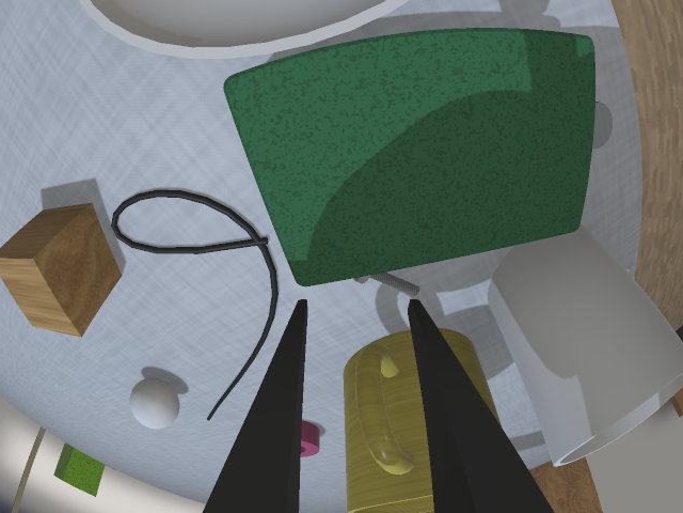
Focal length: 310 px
Estimate the distance between the camera and the cube at <59, 268>. Answer in a sentence.
Answer:
From the viewpoint of this photo, the cube at <59, 268> is 0.09 metres away.
Need depth of the mug at <402, 421> from the camera. Tell me briefly.
Answer:
The mug at <402, 421> sits 0.12 metres from the camera.
What's the distance to the coin at <602, 125> from the camera position? Answer in a sentence.
Answer:
The coin at <602, 125> appears at a camera distance of 0.09 metres.
distance from camera to the sponge at <418, 145>? Answer in a sentence.
Answer:
In camera coordinates, the sponge at <418, 145> has a depth of 0.07 metres.
What depth would a depth sensor at the camera report for the ball at <154, 403>? Answer in a sentence.
Answer:
The photo places the ball at <154, 403> at a depth of 0.17 metres.
How long would a straight line from the cube at <59, 268> to the bolt at <392, 281> be? Answer in a sentence.
Answer:
The bolt at <392, 281> lies at a distance from the cube at <59, 268> of about 0.14 metres.
Where along the depth axis is the bolt at <392, 281>, counting from the camera? Answer in a sentence.
Answer:
The z-distance from the camera to the bolt at <392, 281> is 0.13 metres.
How far is it from the ball at <154, 403> over to the mug at <402, 421>? Answer in a sentence.
Answer:
The real-world distance between the ball at <154, 403> and the mug at <402, 421> is approximately 0.17 metres.
